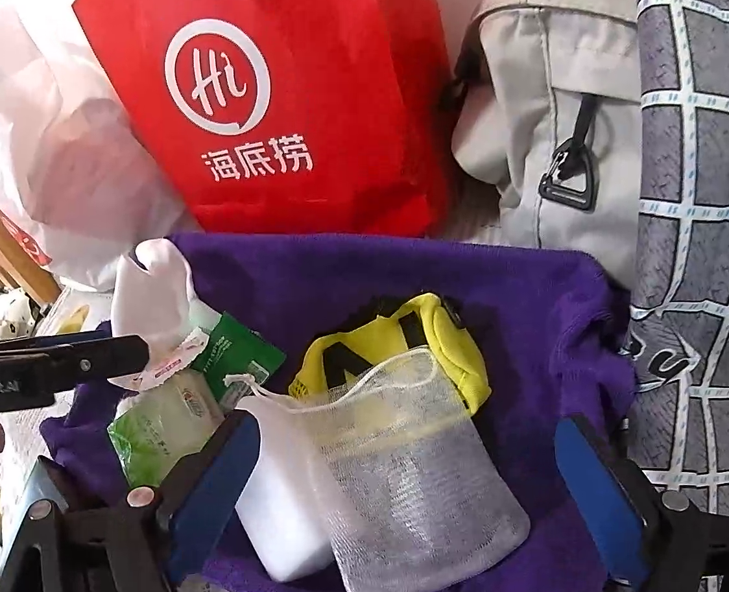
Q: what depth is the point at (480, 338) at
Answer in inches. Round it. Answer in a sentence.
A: In camera coordinates, the point at (480, 338) has a depth of 9in.
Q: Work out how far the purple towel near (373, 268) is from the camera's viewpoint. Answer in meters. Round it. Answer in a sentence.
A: The purple towel near (373, 268) lies at roughly 0.26m from the camera.
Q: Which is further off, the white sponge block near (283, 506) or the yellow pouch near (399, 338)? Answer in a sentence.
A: In this photo, of the white sponge block near (283, 506) and the yellow pouch near (399, 338), the more distant one is the yellow pouch.
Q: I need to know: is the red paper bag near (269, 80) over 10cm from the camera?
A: Yes.
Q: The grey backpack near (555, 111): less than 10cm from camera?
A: No.
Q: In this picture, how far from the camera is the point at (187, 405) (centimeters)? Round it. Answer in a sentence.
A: Seen from the camera, the point at (187, 405) lies at a depth of 20cm.
